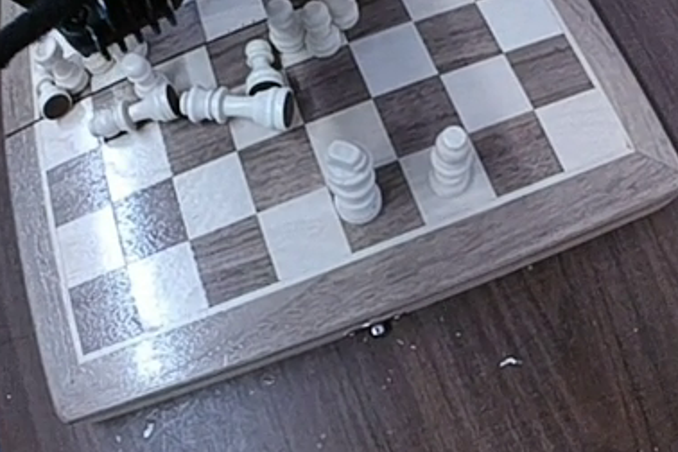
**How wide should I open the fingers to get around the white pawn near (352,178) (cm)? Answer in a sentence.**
Edge to edge, the white pawn near (352,178) spans 1.8 centimeters.

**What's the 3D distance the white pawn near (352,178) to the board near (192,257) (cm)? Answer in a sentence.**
As the crow flies, the white pawn near (352,178) to the board near (192,257) is 7.5 centimeters.

